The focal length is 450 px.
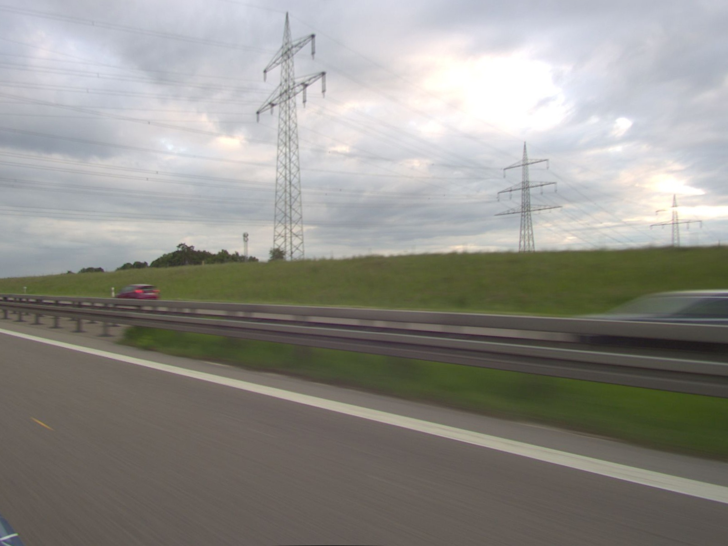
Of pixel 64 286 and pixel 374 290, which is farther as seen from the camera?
pixel 64 286

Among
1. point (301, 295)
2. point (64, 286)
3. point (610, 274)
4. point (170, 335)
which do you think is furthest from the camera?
point (64, 286)

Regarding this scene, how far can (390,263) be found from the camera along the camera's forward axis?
37.8m

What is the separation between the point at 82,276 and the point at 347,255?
5352 centimetres

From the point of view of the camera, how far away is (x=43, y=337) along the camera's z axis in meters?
11.8

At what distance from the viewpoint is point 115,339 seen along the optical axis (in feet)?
38.8

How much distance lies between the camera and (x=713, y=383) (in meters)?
4.43

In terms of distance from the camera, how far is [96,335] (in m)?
13.2

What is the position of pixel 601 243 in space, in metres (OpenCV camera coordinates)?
(16.03, -1.94, 31.98)

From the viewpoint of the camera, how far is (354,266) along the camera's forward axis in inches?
1564

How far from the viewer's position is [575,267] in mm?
26942

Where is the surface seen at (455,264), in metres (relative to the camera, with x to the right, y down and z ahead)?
(6.42, -0.60, 32.71)

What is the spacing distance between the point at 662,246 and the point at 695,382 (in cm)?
2992

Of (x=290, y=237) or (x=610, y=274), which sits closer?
(x=610, y=274)

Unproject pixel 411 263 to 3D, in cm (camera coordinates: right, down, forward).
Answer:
(371, -75, 3633)

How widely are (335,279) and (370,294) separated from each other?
652cm

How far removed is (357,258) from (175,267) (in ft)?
117

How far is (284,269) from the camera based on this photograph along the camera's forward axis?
1757 inches

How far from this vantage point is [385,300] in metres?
28.3

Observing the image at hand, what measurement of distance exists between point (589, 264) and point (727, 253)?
6.23 metres

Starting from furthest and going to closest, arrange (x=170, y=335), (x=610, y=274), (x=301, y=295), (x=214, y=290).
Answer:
(x=214, y=290), (x=301, y=295), (x=610, y=274), (x=170, y=335)

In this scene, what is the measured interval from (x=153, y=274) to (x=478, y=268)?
44.6 meters
